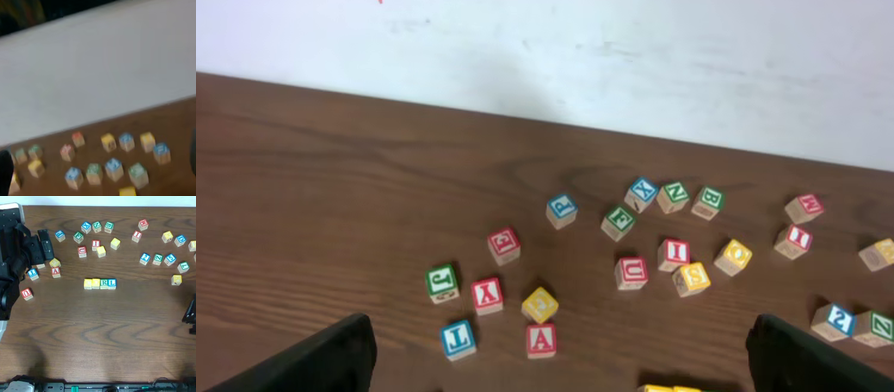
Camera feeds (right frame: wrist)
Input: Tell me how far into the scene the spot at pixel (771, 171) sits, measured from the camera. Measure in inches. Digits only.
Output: 23.1
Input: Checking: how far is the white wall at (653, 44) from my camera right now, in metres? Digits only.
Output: 0.470
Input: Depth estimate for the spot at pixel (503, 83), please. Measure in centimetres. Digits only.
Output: 55.4
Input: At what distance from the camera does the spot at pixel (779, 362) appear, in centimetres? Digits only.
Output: 7.7
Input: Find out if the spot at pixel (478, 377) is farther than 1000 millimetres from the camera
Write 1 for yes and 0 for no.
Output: 0
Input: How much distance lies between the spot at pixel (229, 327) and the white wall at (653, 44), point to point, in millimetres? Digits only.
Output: 576
